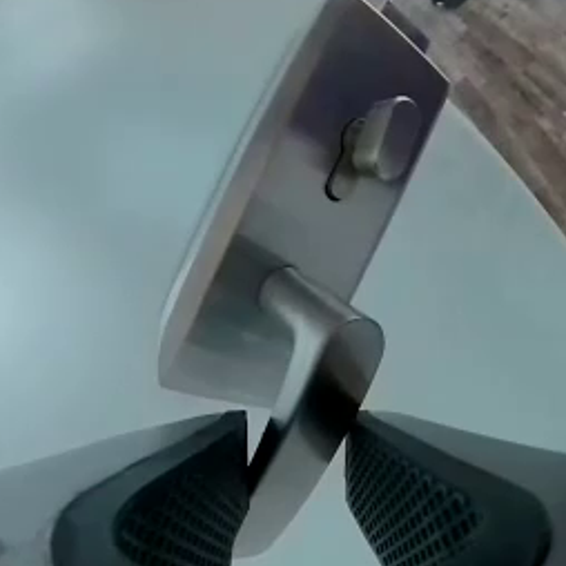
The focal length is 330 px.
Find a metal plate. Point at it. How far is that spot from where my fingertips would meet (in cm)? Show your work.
Where the fingertips would meet: at (312, 404), depth ~ 11.0 cm
Metal plate: at (272, 217), depth ~ 12.3 cm
Ahead = object depth - fingertip depth = 12.3 - 11.0 = 1.3 cm
Right of the fingertips ~ -1.4 cm
Down from the fingertips ~ -6.6 cm
Distance = sqrt(ahead**2 + right**2 + down**2) = sqrt(1.3**2 + (-1.4)**2 + (-6.6)**2) = 6.9 cm
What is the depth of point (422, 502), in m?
0.062
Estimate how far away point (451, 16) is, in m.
1.734
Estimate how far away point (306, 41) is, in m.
0.118
